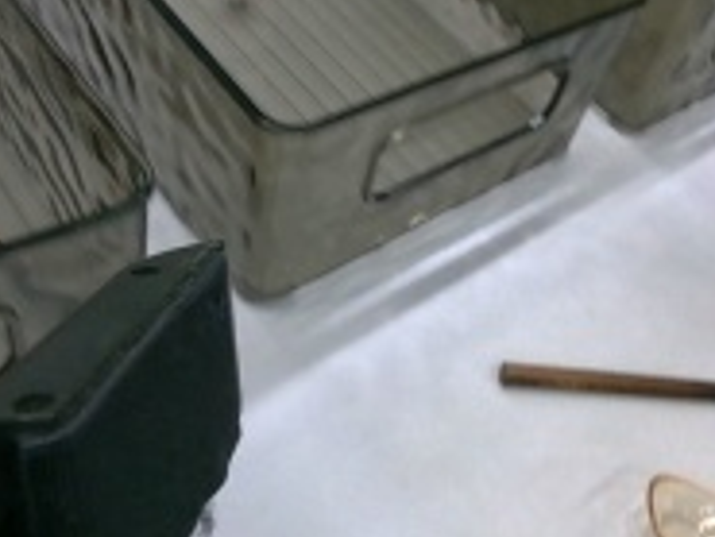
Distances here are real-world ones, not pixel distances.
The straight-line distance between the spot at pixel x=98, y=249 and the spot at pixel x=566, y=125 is 18.6 cm.
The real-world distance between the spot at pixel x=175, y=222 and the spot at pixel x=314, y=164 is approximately 7.7 cm.
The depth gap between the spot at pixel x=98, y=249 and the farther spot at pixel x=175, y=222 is 9.2 cm.
